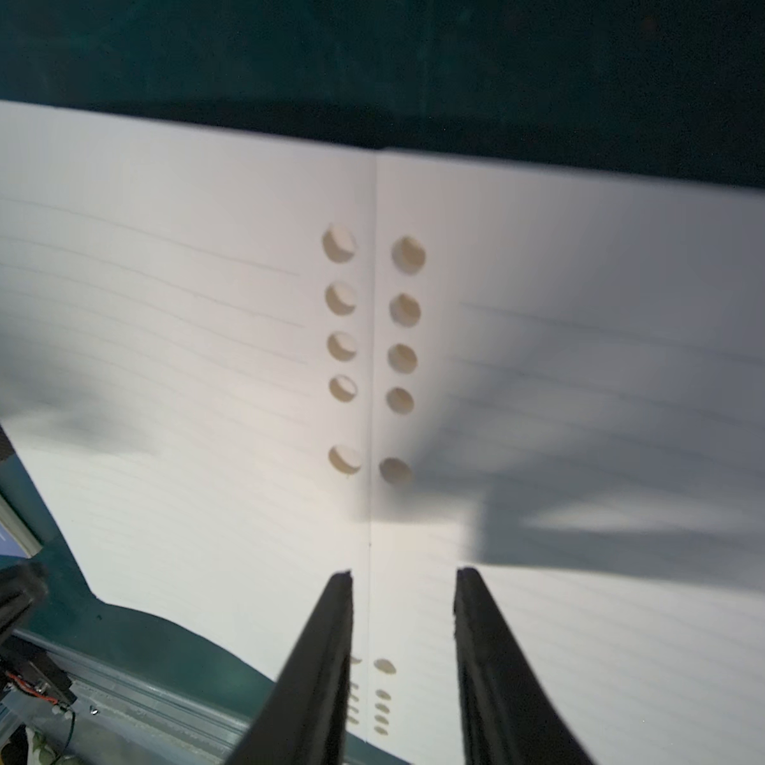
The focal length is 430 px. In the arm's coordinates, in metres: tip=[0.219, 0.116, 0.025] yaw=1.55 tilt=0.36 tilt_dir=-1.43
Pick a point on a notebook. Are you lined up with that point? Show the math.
Notebook: at (656, 396)
Going straight down, the gripper lands at: (421, 540)
Error right in the picture: about 0.040 m
Error up in the picture: about 0.052 m
Picture right, in the arm's axes = (cos(yaw), sin(yaw)) = (cos(1.55), sin(1.55)) = (0.021, 1.000)
Picture up, in the arm's axes = (-sin(yaw), cos(yaw)) = (-1.000, 0.021)
Move = error right * picture right + error up * picture up = 0.040 * (0.021, 1.000) + 0.052 * (-1.000, 0.021) = (-0.051, 0.041) m
Target = tip + move = (0.219, 0.116) + (-0.051, 0.041) = (0.168, 0.157) m
Distance to move = sqrt((-0.051)^2 + 0.041^2) = 0.065 m
Lined up (within 0.02 m)? 0.065 >= 0.02, so no
